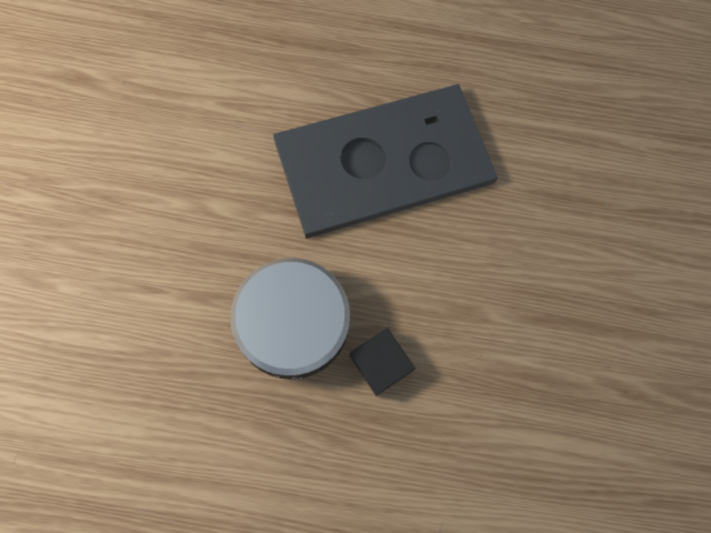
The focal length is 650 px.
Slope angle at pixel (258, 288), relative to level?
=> 0 deg.
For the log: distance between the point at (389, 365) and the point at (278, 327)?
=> 3.3 inches.
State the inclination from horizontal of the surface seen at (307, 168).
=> 0 deg.
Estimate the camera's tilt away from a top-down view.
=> 16 deg.
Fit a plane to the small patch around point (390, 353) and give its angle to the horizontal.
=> 0 deg.
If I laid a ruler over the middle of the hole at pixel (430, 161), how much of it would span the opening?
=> 1.3 inches.
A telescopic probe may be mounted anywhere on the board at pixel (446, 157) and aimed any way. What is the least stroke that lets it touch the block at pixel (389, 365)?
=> 3.5 inches.
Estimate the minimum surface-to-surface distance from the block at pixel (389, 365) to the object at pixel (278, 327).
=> 0.3 inches.
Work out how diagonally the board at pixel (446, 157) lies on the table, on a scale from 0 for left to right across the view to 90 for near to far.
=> 18 deg.
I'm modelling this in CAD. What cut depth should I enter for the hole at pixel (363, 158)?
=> 0.3 inches.
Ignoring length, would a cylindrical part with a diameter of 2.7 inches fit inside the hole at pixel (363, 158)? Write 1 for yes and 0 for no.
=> 0
